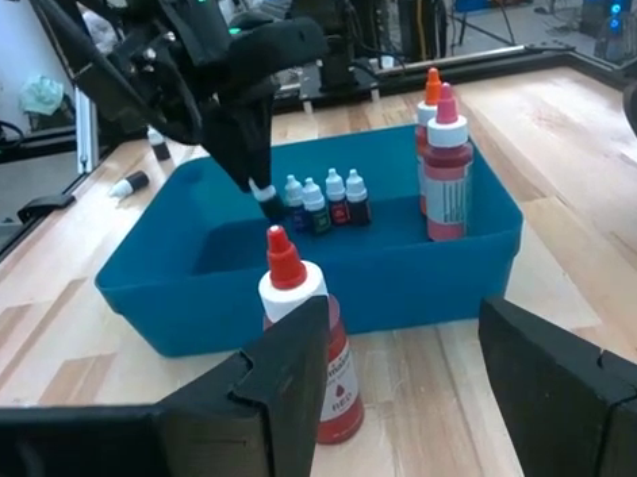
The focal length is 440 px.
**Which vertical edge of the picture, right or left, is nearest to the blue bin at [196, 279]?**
left

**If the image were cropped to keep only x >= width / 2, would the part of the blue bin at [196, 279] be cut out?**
yes

